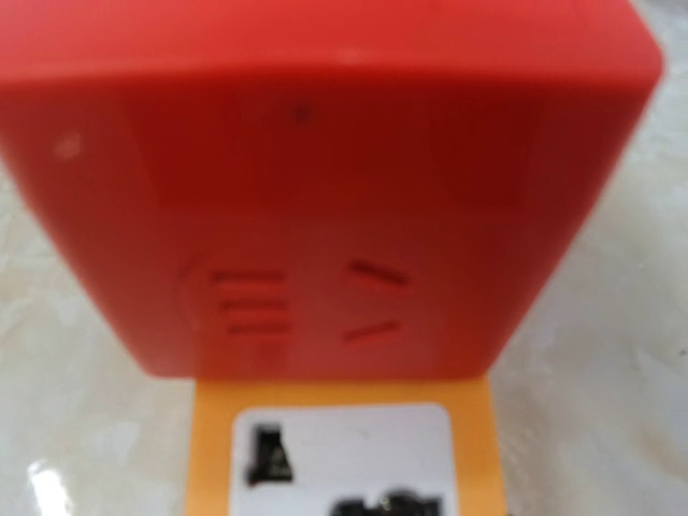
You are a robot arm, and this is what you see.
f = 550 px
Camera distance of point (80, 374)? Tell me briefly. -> Estimated at 5.1 inches.
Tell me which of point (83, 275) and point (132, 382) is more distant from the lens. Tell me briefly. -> Point (132, 382), by depth.
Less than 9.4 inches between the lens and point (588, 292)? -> Yes.
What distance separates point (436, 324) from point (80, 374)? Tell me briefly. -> Best guess: 3.9 inches.
